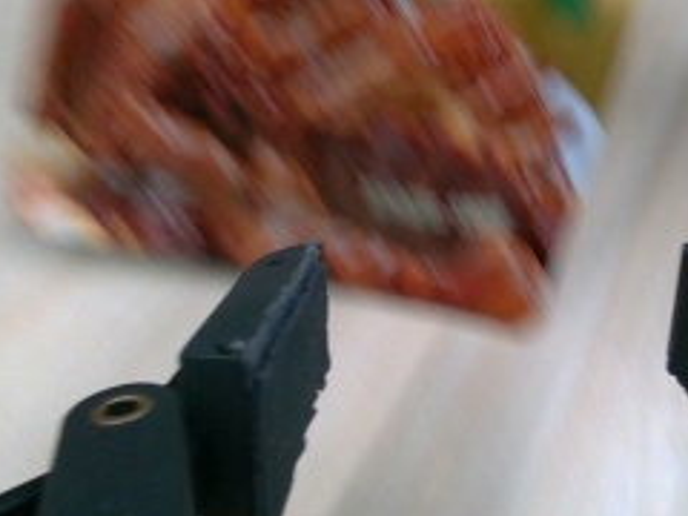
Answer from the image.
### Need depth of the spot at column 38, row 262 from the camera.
The spot at column 38, row 262 sits about 20.1 cm away.

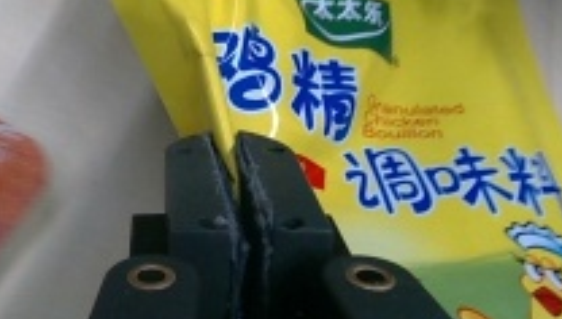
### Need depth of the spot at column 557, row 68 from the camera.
The spot at column 557, row 68 sits about 20.5 cm away.

